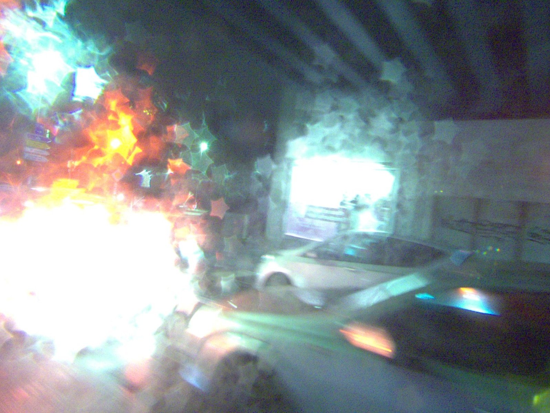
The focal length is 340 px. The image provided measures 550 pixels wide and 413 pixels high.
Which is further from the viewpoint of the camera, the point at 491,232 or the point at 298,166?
the point at 298,166

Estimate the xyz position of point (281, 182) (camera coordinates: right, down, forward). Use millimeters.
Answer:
(255, -857, 12881)

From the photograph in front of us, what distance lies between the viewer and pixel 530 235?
354 inches

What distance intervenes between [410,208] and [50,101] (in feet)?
93.1

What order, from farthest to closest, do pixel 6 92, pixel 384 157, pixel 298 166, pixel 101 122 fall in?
pixel 101 122 > pixel 6 92 > pixel 298 166 > pixel 384 157

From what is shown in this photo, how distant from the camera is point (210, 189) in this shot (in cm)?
7431

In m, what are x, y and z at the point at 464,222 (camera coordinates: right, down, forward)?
(5.41, 0.45, 9.75)

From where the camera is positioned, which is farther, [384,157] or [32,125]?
[32,125]

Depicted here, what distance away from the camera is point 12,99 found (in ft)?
83.0

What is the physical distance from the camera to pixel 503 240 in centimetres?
928

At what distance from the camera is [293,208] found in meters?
12.4

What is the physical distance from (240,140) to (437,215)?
75.1 feet

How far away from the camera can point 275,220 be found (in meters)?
12.9

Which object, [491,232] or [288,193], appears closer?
[491,232]

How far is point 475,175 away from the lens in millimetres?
9729

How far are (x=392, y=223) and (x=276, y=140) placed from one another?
526 cm

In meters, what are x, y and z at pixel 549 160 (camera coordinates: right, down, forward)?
(7.15, -1.15, 8.94)

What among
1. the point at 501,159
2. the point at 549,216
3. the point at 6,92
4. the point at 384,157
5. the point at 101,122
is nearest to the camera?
the point at 549,216

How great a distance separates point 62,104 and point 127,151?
57.9 feet

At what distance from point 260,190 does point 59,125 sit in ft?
62.2

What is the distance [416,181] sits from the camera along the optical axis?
10.5 metres

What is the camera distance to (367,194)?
11.1 meters

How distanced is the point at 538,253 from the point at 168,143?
6321cm
